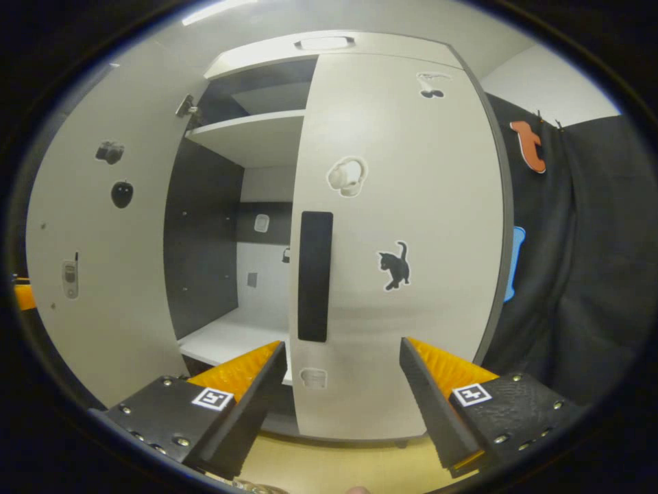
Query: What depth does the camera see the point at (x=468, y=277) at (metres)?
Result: The point at (x=468, y=277) sits about 0.212 meters away.
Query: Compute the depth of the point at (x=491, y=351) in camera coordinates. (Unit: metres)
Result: Maybe 0.557 meters.
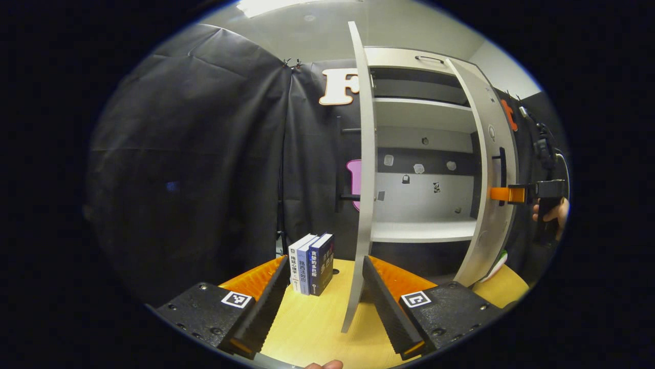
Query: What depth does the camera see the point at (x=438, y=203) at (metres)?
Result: The point at (x=438, y=203) sits about 0.600 meters away.
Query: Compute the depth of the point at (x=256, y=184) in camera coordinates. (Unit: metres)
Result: Maybe 0.683 meters.
